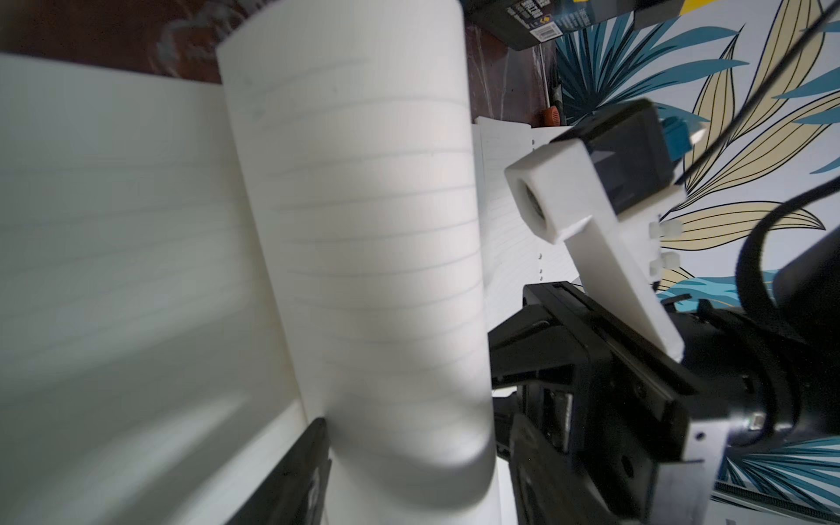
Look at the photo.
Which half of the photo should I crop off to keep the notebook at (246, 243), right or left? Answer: right
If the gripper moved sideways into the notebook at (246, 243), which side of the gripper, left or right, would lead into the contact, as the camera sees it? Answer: left
